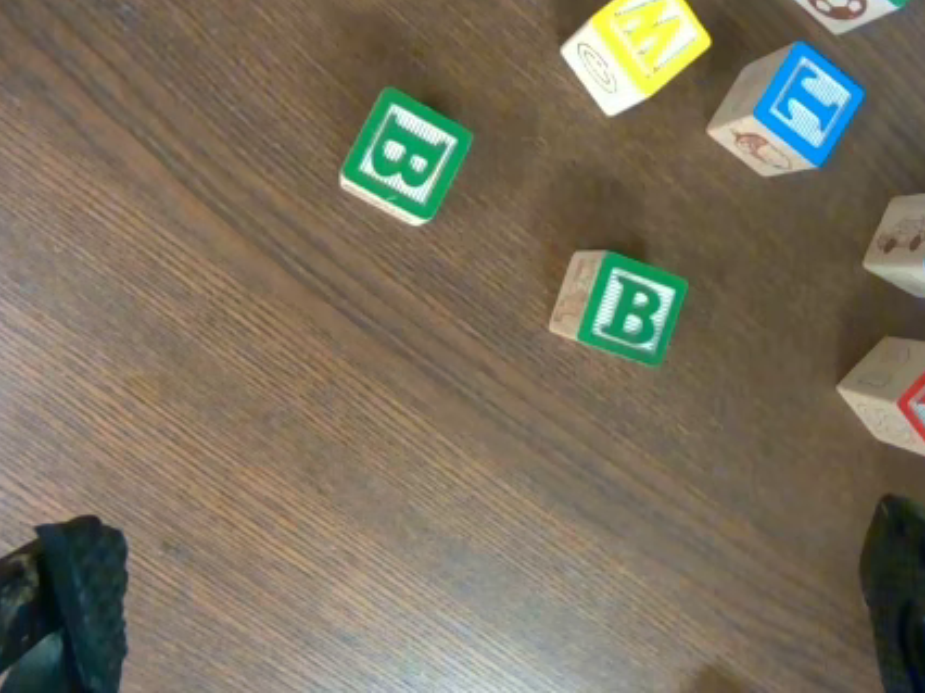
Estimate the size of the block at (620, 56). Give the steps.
Actual span: about 3.9 cm
Opposite edges: (585, 85), (685, 5)
Apparent span = sqrt((685 - 585)^2 + (85 - 5)^2) = 128 px
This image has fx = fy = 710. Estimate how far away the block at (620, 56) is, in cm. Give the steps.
Distance = focal length * actual span / apparent span = 710 * 3.9 / 128 = 21.6 cm
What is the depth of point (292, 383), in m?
0.233
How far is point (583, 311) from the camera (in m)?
0.221
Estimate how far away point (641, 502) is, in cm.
25.8
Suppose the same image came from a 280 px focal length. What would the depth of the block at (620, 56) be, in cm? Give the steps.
Distance = focal length * actual span / apparent span = 280 * 3.9 / 128 = 8.5 cm
